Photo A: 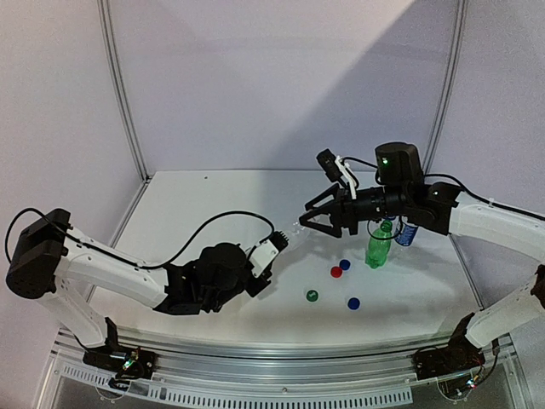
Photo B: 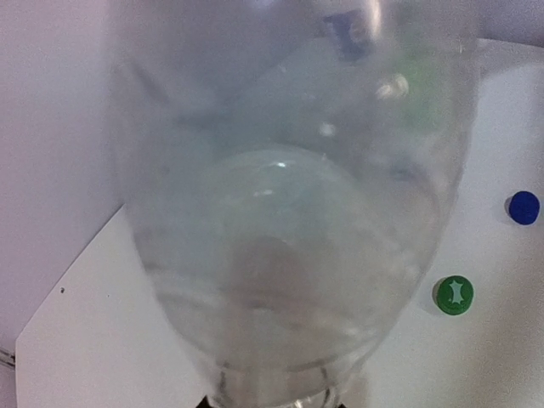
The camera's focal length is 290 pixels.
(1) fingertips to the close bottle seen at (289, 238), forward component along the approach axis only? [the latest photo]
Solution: Looks like 19.5 cm.
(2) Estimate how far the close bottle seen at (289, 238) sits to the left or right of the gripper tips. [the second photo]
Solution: Around 1.9 cm right.
